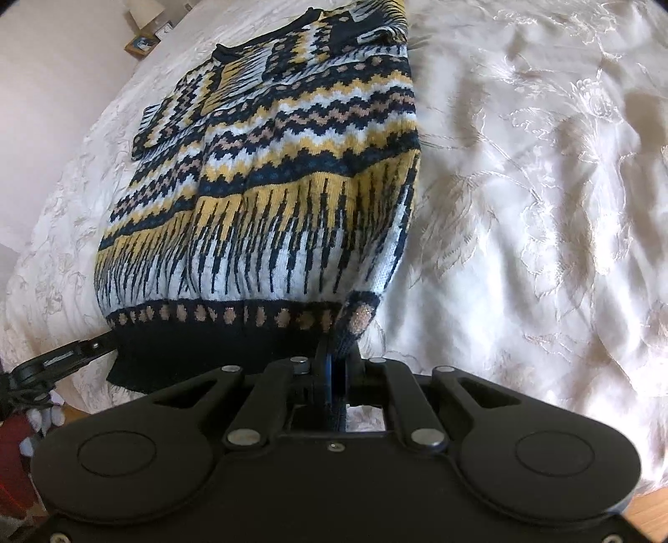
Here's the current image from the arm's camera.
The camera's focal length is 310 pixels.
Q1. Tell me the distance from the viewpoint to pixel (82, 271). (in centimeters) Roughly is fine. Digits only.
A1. 33

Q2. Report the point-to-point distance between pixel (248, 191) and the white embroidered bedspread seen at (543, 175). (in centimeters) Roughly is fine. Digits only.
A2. 21

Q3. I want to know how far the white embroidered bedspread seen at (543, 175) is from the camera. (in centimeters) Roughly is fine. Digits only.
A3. 15

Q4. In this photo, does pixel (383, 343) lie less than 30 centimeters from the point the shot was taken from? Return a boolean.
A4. true

